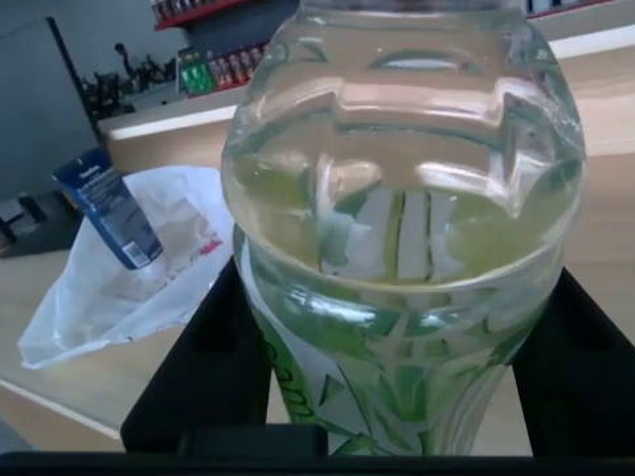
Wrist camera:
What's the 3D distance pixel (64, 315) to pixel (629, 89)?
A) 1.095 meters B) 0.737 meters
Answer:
B
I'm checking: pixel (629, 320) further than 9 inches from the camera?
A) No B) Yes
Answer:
B
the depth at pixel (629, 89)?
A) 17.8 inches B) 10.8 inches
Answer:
A
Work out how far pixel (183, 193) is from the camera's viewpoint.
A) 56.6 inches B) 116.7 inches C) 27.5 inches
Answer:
C
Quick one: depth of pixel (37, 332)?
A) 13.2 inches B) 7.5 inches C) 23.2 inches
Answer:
C
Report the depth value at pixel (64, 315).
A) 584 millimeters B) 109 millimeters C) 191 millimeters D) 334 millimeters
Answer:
A
